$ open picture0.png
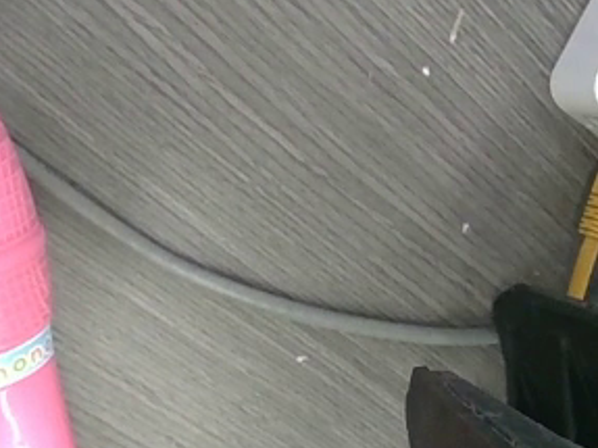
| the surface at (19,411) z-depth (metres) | 0.224 |
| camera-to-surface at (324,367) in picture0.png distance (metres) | 0.303 |
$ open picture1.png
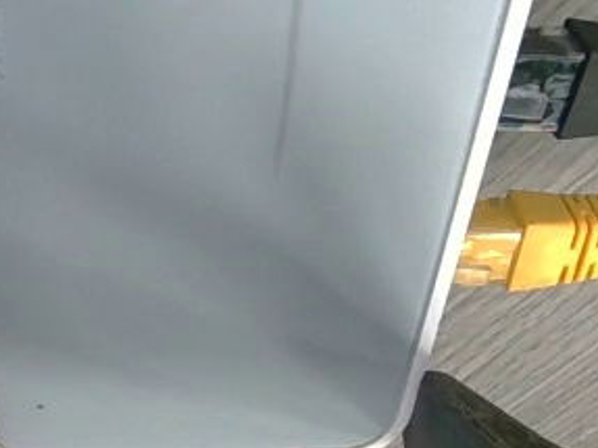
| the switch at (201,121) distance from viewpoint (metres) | 0.102 |
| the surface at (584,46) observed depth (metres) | 0.115 |
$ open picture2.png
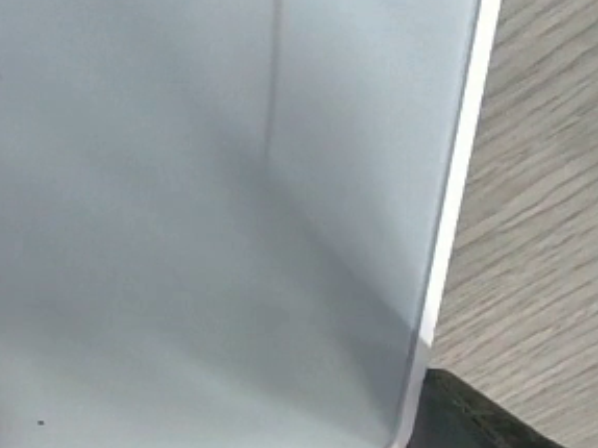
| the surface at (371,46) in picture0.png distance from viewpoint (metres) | 0.289 |
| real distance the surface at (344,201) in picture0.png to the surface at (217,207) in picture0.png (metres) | 0.044 |
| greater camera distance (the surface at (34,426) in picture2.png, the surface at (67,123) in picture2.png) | surface at (34,426) in picture2.png |
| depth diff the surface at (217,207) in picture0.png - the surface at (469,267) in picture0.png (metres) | -0.044 |
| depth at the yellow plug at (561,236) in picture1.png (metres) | 0.132 |
